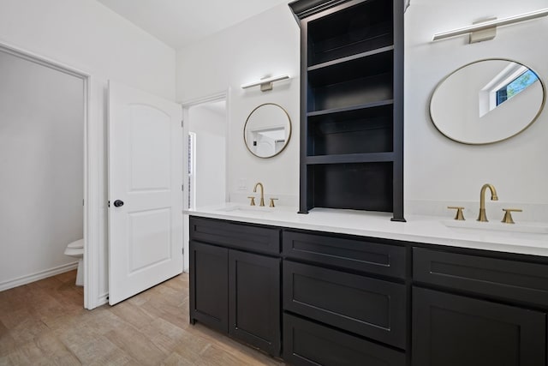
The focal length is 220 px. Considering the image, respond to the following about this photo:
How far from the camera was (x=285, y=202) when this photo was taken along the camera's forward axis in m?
2.02

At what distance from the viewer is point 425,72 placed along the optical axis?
1508 mm

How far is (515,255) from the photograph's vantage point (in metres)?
0.85

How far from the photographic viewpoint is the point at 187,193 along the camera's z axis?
283cm

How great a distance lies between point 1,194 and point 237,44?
2989mm

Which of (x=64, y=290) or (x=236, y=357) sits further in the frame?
(x=64, y=290)

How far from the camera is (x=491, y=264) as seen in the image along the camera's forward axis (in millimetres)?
878

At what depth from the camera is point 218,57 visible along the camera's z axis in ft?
7.92

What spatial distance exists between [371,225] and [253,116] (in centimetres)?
155

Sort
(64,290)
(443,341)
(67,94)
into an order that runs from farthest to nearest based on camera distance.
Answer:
(67,94) > (64,290) > (443,341)

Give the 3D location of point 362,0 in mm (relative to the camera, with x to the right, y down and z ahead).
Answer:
(573, -1179, 1396)

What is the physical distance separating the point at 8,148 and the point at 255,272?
3071 mm

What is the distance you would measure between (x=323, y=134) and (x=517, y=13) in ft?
4.39

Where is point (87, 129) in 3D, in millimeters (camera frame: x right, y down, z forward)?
(-1683, -480, 1950)

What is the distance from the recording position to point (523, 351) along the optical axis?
854mm

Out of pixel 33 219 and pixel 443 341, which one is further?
pixel 33 219

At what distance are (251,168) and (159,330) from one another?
1.55 meters

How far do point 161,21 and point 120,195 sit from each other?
1.82 metres

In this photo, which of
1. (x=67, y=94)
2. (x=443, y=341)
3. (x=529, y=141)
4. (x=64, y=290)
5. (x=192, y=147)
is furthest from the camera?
(x=192, y=147)

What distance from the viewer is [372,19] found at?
1.58m

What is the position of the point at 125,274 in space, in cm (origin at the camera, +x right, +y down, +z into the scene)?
(-146, 90, 212)

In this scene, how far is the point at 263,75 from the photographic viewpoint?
7.06ft

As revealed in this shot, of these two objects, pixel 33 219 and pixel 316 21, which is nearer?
pixel 316 21
